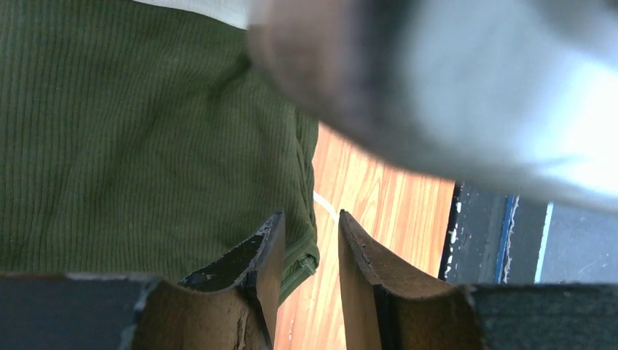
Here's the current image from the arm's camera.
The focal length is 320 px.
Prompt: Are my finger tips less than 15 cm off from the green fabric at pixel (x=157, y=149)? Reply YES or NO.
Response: YES

